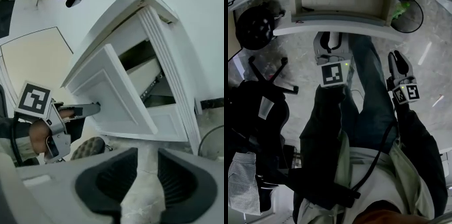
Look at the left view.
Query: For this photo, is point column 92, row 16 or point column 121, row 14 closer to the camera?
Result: Point column 121, row 14 is closer.
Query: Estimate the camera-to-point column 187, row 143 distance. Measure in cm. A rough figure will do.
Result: Depth: 52 centimeters.
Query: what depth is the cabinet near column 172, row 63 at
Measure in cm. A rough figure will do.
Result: 25 centimeters, roughly.
